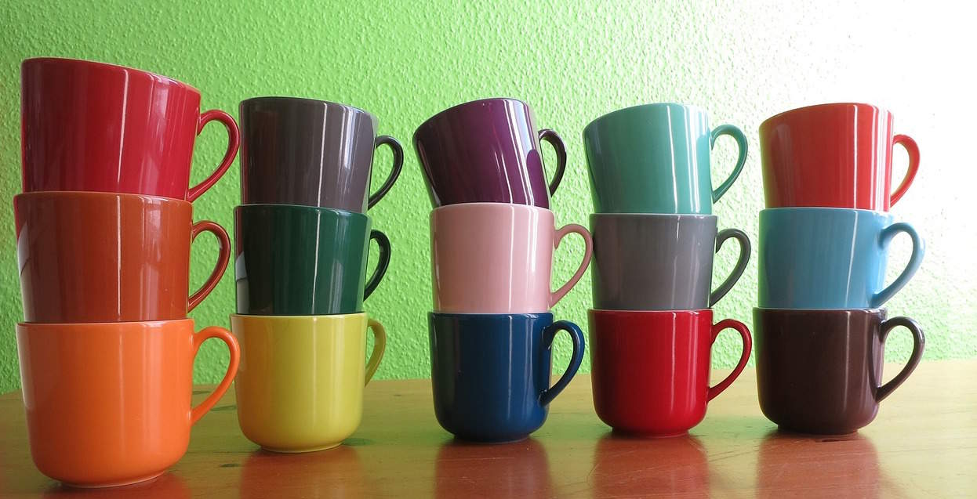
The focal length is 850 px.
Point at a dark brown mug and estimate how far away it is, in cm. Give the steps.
Pixel: (826, 365)
Opposite edges: (757, 375), (921, 353)
Size in pixels = sqrt((921 - 757)^2 + (375 - 353)^2) = 165 px
Real size: about 11.7 cm
Depth = focal length * real size / size in pixels = 850 * 11.7 / 165 = 60.3 cm
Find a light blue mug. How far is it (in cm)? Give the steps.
Pixel: (829, 258)
Opposite edges: (759, 261), (921, 254)
Size in pixels = sqrt((921 - 759)^2 + (261 - 254)^2) = 162 px
Real size: about 11.5 cm
Depth = focal length * real size / size in pixels = 850 * 11.5 / 162 = 60.3 cm
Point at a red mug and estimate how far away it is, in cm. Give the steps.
Pixel: (112, 130)
Opposite edges: (20, 112), (235, 153)
Size in pixels = sqrt((235 - 20)^2 + (153 - 112)^2) = 219 px
Real size: about 12.3 cm
Depth = focal length * real size / size in pixels = 850 * 12.3 / 219 = 47.7 cm
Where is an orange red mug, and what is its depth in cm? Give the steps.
Pixel: (112, 397)
Opposite edges: (28, 421), (237, 360)
Size in pixels = sqrt((237 - 28)^2 + (421 - 360)^2) = 218 px
Real size: about 12.3 cm
Depth = focal length * real size / size in pixels = 850 * 12.3 / 218 = 48.0 cm
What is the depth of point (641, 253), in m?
0.594
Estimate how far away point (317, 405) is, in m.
0.555
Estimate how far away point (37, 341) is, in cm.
47.4
